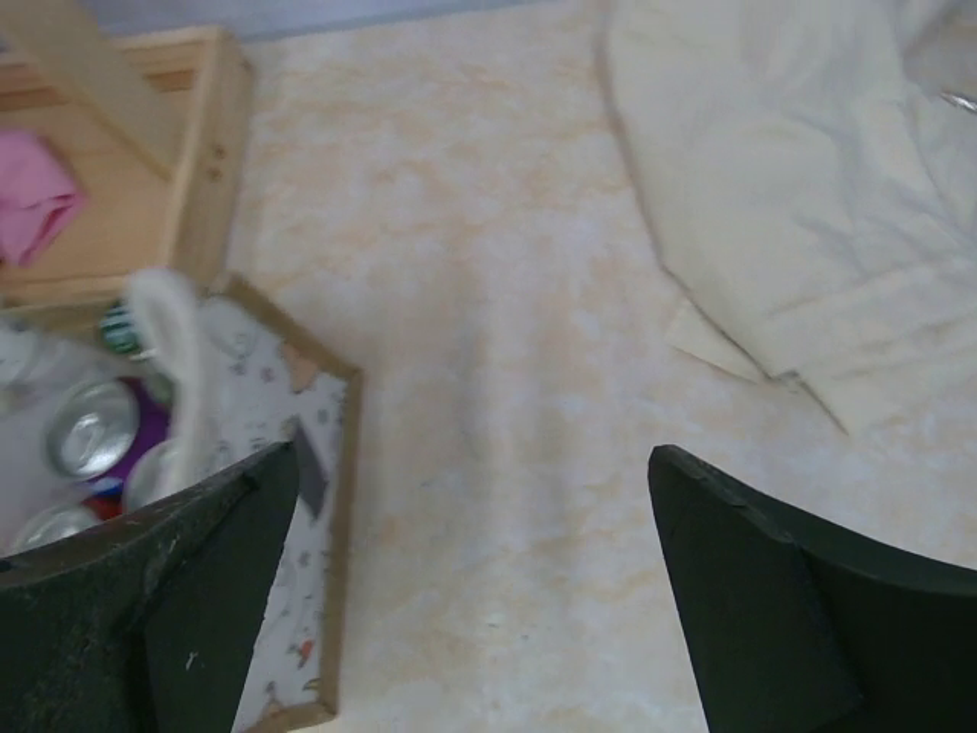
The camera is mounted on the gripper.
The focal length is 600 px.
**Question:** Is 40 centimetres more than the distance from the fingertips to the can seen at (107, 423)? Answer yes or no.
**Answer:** Yes

